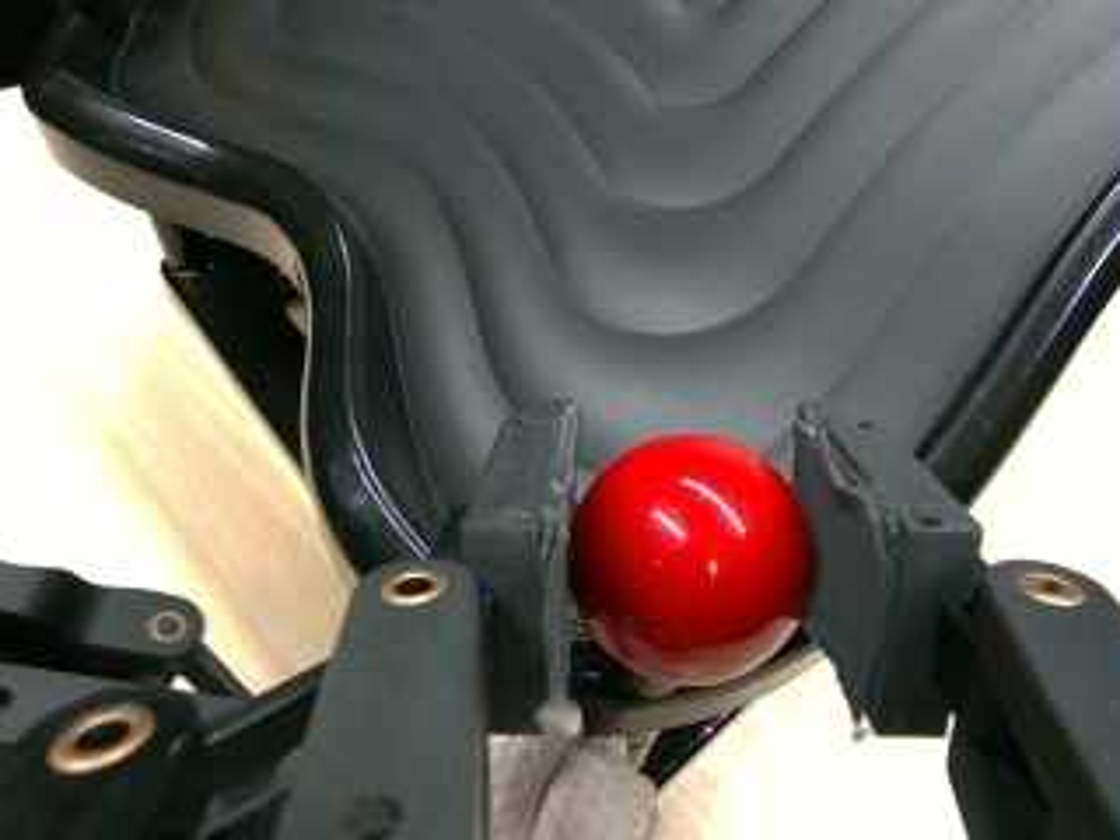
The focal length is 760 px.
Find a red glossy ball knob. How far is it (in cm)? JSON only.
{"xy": [691, 558], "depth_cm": 8.6}
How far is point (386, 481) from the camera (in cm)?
13.1
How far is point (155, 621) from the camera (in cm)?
11.2
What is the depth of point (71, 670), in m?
0.105
